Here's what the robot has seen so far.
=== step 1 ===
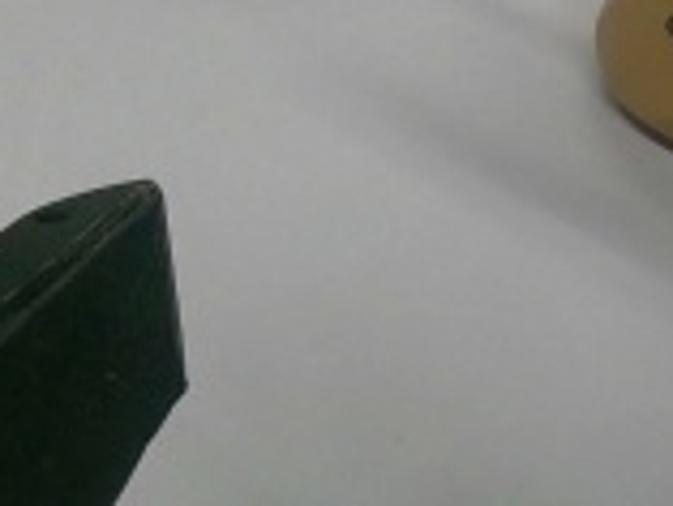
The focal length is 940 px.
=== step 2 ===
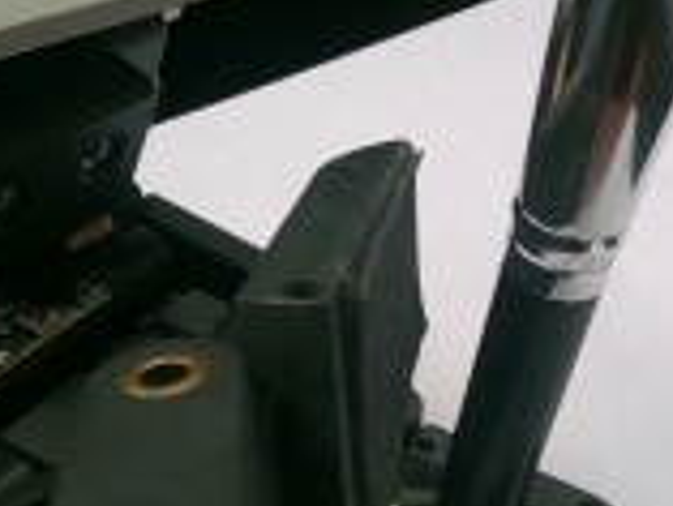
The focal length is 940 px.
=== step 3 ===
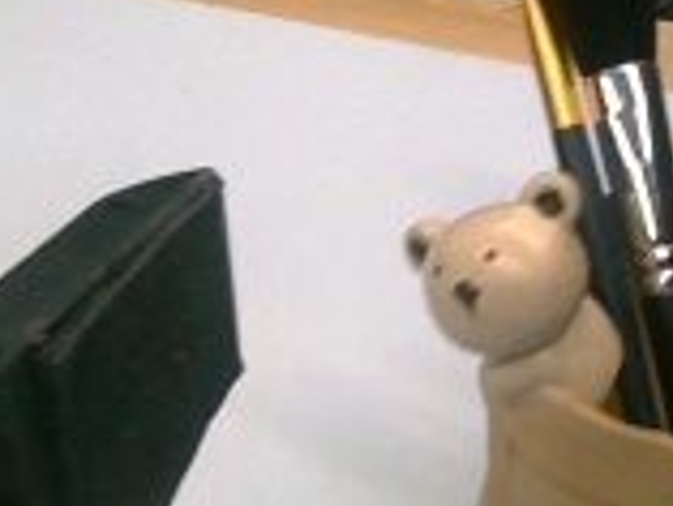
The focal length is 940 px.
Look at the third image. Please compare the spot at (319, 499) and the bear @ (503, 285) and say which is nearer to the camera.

the bear @ (503, 285)

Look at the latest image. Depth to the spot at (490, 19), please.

48.0 cm

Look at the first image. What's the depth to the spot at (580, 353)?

16.6 cm

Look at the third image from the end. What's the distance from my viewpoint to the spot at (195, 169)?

20.4 cm

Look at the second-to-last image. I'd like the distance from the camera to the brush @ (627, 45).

7.3 cm

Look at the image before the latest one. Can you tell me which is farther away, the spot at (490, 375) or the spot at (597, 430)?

the spot at (597, 430)

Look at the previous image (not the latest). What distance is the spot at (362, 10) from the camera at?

123.9 cm

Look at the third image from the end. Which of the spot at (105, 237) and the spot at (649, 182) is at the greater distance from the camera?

the spot at (649, 182)

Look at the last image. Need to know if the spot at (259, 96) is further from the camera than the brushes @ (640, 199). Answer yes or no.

yes

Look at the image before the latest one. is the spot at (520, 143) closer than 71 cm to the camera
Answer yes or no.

yes

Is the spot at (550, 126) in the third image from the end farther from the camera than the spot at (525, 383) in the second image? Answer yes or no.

yes

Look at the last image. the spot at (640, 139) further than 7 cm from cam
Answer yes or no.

yes

